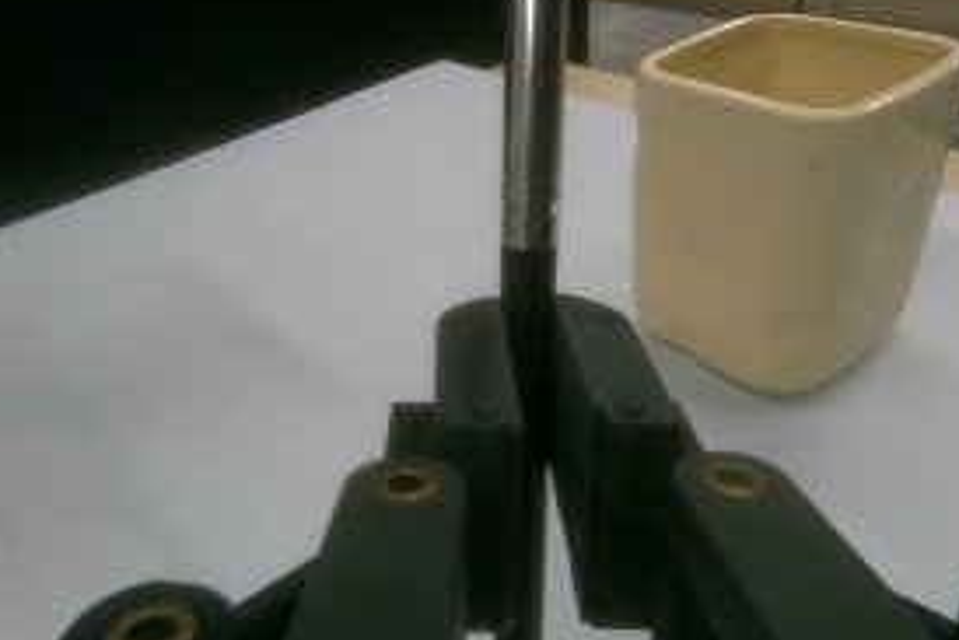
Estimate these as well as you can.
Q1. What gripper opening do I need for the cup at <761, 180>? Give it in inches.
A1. 3.8

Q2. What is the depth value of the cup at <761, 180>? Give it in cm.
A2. 22.7

